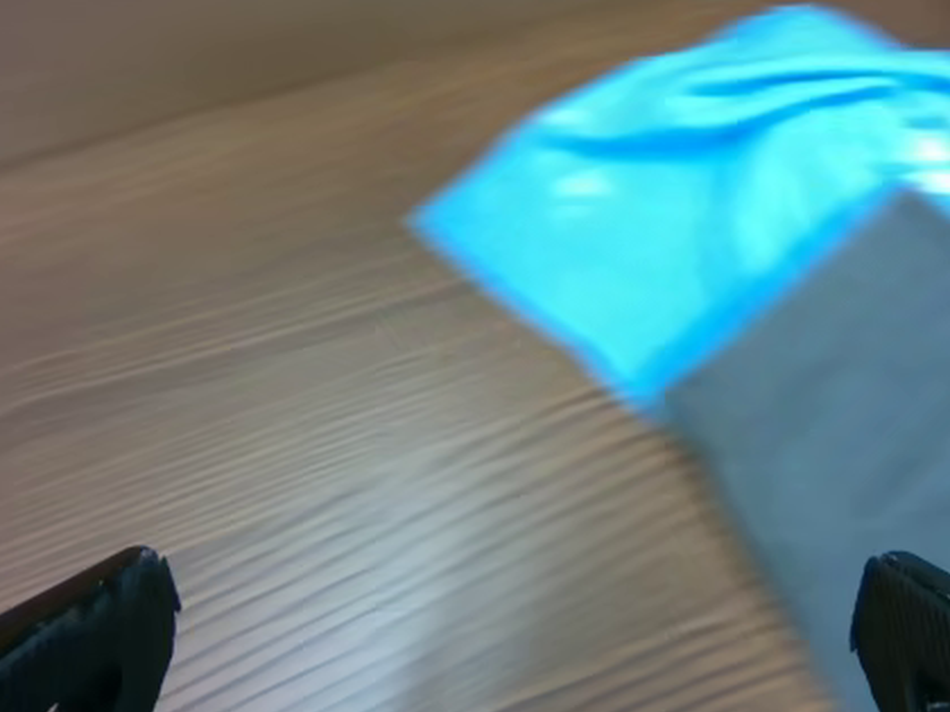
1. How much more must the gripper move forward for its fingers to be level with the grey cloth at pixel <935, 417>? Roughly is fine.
That'd be 25 centimeters.
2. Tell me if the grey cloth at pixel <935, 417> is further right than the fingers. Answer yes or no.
yes
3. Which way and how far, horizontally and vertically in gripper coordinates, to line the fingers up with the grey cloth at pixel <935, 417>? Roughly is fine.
It's 21 centimeters to the right and 13 centimeters down in the gripper's frame.
